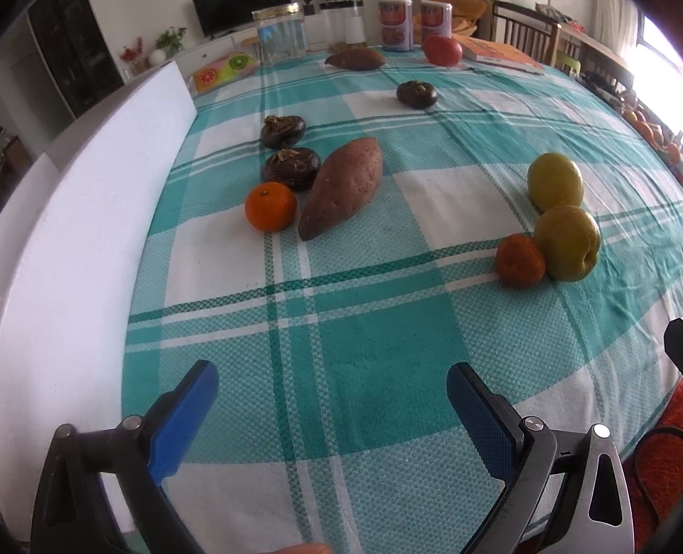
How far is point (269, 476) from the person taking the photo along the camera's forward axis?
10.7 centimetres

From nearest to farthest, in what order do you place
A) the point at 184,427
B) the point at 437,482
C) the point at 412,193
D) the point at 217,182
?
the point at 184,427 < the point at 437,482 < the point at 412,193 < the point at 217,182

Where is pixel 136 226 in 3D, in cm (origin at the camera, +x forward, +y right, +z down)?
(18.1, -16.7, -4.3)

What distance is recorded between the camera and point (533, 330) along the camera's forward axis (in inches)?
5.11

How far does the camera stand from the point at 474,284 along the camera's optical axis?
14.8 centimetres

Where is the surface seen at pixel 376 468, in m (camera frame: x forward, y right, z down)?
(0.107, 0.017, 0.088)

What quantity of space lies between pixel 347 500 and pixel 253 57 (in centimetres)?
58.2

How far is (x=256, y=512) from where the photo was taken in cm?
9.6

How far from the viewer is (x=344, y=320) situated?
146 mm

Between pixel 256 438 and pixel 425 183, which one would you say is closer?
pixel 256 438

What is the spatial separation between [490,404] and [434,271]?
0.092 meters

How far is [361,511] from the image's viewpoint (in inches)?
3.76

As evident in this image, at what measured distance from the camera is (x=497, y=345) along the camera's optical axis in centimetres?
12.8

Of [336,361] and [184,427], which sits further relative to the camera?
[336,361]

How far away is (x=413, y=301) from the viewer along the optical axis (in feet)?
0.485

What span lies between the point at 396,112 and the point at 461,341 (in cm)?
24.0

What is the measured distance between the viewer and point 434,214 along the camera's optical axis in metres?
0.177

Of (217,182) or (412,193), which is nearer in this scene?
(412,193)

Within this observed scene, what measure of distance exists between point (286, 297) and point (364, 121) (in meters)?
0.199

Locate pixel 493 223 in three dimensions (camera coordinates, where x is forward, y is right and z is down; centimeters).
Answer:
(17.0, 10.4, -3.7)

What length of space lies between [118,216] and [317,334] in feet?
0.568

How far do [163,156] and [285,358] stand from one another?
248 millimetres

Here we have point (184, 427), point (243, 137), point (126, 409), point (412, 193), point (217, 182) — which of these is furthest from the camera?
point (243, 137)
